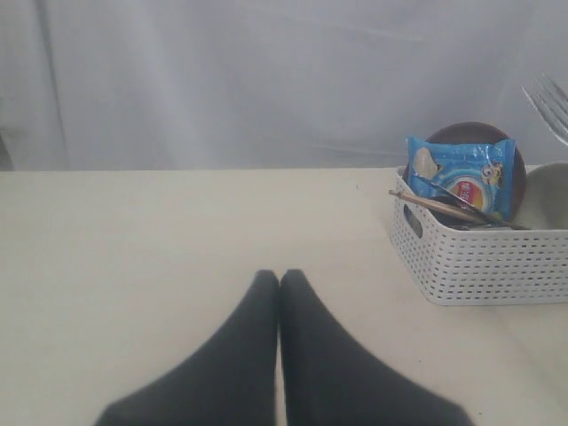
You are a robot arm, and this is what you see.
Does the grey curtain at (x=266, y=80) lie farther from the camera than point (x=436, y=337)? Answer not visible if you can't see it. -> yes
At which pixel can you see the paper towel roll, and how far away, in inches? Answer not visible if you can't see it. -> not visible
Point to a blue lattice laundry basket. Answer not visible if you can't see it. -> not visible
Is the camera closer to point (x=248, y=384) than to point (x=438, y=166)? -> yes
